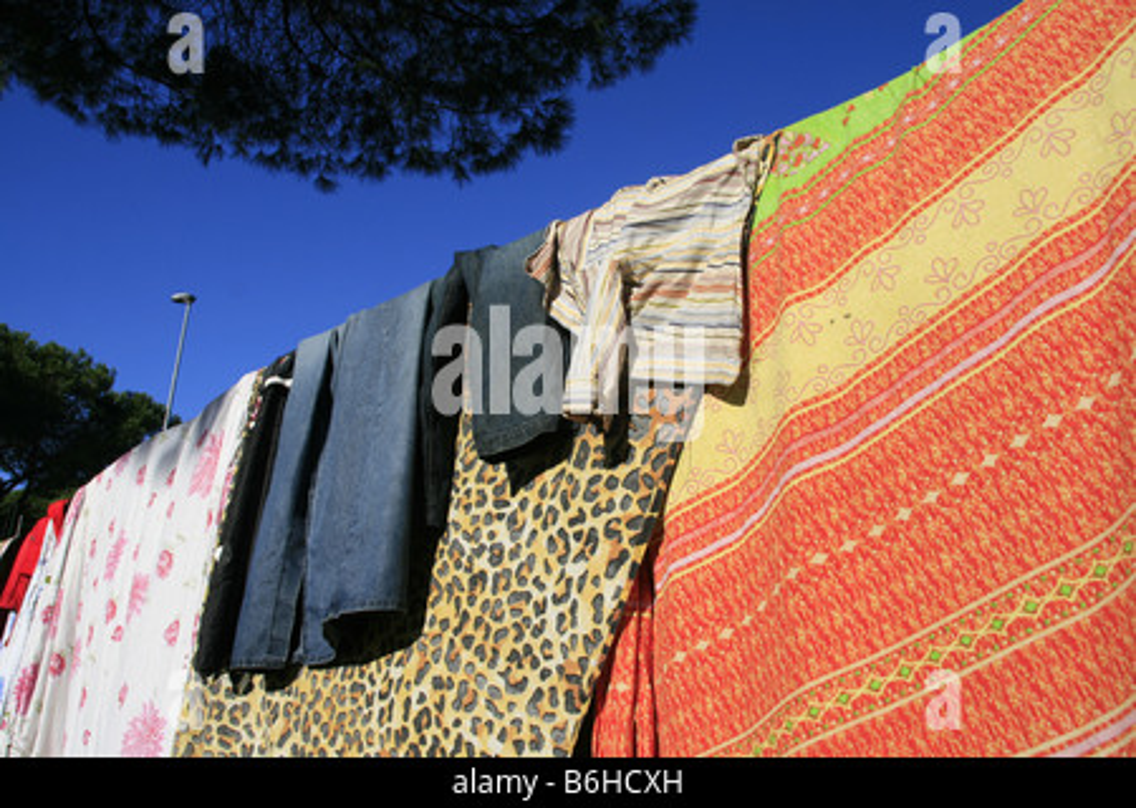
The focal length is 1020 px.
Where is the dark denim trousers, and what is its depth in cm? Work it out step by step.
Position in the image: (339, 491)
Endpoints: (289, 662), (395, 299)
Size in pixels = √((395 - 289)² + (662 - 299)²) = 378 px
Real size ≈ 73.9 cm
Distance = focal length · real size / size in pixels = 1020 · 73.9 / 378 = 199.4 cm
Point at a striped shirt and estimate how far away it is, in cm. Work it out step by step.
Position in the image: (655, 281)
Endpoints: (564, 412), (756, 137)
Size in pixels = √((756 - 564)² + (412 - 137)²) = 335 px
Real size ≈ 51.5 cm
Distance = focal length · real size / size in pixels = 1020 · 51.5 / 335 = 156.8 cm
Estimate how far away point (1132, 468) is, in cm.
116.1
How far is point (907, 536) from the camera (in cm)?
129.3
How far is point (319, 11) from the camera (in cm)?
273.4
